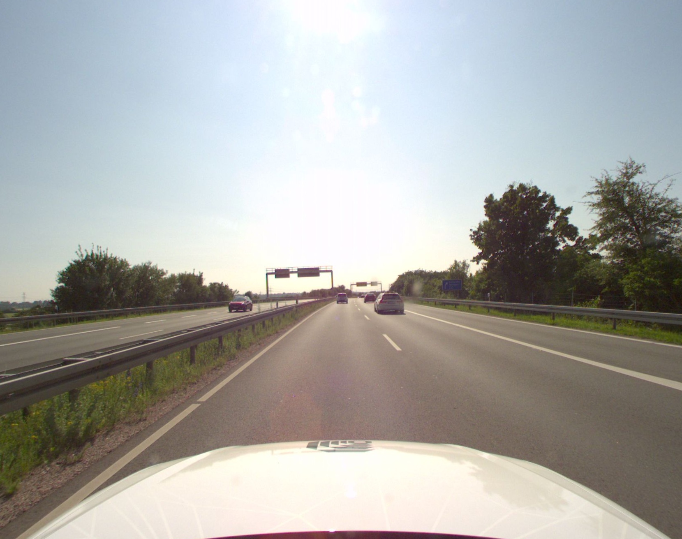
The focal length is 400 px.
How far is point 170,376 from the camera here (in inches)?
267

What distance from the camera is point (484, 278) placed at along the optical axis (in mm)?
29155

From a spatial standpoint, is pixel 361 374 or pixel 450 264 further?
pixel 450 264

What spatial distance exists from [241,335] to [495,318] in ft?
47.8

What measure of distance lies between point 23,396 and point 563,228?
32.3 metres

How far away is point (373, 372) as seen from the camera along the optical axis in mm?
7380

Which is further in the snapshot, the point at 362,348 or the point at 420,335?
the point at 420,335

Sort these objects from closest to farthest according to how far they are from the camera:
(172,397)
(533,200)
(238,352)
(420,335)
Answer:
(172,397)
(238,352)
(420,335)
(533,200)

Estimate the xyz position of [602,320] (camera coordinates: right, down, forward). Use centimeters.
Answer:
(1146, 223, 1769)

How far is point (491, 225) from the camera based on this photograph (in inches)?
1138

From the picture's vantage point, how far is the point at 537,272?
87.6 ft

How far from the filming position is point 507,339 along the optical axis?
12.0 metres

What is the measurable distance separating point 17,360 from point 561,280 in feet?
85.7

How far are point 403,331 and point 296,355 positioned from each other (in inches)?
247

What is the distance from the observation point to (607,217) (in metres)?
17.9

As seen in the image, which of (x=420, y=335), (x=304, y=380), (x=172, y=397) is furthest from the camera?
(x=420, y=335)

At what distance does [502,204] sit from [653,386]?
26.6m

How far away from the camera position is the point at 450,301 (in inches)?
1414

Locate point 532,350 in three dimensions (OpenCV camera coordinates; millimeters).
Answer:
(4698, 1989, 9810)

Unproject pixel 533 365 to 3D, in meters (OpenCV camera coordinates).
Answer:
(3.80, 1.90, 7.90)

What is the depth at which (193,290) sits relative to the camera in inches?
2180

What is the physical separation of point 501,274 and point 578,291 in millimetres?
6976

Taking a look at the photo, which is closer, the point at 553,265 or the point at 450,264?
the point at 553,265
